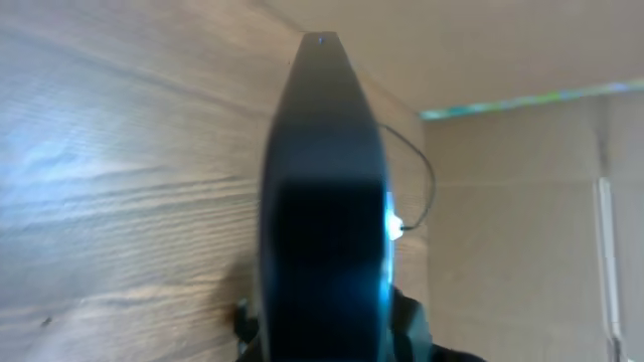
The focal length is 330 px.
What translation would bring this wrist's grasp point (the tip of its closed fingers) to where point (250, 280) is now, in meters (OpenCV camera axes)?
(-0.094, 0.094, 0.329)

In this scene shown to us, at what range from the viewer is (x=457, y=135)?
100.3cm

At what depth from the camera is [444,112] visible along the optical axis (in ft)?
3.376

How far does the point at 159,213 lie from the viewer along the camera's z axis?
13.04 inches

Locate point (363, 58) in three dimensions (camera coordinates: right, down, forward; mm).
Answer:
(81, -245, 650)

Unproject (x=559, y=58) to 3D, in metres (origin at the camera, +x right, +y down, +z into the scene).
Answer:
(0.488, -0.254, 0.666)

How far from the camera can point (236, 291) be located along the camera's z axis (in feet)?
1.333

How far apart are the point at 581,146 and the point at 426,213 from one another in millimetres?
432

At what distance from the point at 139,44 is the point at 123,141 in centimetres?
10.1

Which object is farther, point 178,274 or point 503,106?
point 503,106

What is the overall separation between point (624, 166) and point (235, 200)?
90.8 centimetres

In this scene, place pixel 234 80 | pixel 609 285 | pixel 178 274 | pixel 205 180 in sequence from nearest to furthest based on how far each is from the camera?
pixel 178 274, pixel 205 180, pixel 234 80, pixel 609 285

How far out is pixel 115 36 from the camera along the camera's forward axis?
12.01 inches

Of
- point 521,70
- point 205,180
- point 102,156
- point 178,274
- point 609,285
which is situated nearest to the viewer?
point 102,156

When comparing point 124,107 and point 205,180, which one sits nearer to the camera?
point 124,107

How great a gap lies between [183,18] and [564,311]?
1.033m

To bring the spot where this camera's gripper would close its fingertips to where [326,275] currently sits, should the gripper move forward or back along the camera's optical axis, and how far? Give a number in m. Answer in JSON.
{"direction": "back", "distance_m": 0.049}

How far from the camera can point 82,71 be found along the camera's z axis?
0.282 metres

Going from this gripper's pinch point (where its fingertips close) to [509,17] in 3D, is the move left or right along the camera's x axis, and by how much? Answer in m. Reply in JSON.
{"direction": "right", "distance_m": 0.304}

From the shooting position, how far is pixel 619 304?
2.514 feet

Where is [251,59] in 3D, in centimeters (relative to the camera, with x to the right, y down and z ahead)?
(-9.9, -16.8, 44.8)

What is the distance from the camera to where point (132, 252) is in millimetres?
307

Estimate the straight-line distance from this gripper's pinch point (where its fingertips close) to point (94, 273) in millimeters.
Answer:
274

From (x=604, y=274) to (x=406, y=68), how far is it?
0.692m

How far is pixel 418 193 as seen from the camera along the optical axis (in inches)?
38.10

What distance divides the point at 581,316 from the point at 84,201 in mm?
1046
